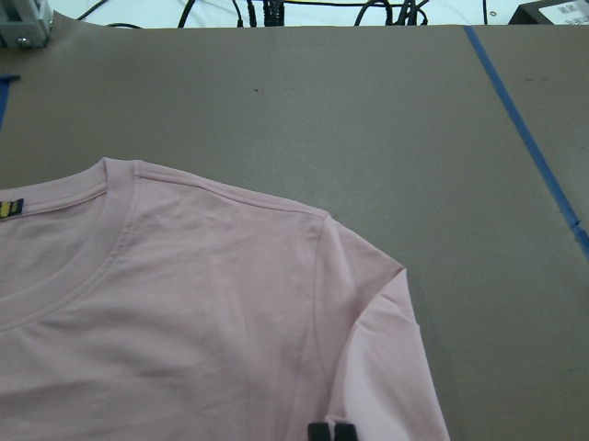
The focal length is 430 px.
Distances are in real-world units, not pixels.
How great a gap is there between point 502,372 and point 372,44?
28.9 cm

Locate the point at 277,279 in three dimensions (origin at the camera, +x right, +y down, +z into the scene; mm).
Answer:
(-11, 37, 260)

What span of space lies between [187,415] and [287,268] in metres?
0.10

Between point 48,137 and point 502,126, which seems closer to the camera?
point 48,137

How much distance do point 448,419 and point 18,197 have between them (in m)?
0.29

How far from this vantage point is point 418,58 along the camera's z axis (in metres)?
0.38

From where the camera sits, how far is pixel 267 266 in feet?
0.86

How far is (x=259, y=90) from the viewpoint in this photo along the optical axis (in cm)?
34.0

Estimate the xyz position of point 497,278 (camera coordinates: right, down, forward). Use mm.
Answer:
(132, 39, 279)

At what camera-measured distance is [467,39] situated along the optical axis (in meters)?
0.41

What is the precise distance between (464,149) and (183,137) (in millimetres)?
215

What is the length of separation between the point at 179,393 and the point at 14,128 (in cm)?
21.8

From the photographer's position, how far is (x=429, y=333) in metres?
0.26

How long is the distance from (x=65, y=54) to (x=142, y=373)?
259 millimetres

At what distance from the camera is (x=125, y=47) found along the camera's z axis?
34.7cm

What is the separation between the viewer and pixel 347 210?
29.2 centimetres

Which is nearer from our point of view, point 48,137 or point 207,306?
point 207,306

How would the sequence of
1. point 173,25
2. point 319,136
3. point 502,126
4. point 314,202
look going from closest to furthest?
point 314,202
point 319,136
point 502,126
point 173,25

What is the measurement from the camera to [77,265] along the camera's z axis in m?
0.25

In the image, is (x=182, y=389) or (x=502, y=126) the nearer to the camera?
(x=182, y=389)

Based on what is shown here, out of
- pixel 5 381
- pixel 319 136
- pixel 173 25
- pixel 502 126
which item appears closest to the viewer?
pixel 5 381

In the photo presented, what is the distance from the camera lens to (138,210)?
273 mm

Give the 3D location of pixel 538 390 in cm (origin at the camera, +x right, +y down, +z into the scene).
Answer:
(14.1, 10.0, 24.5)
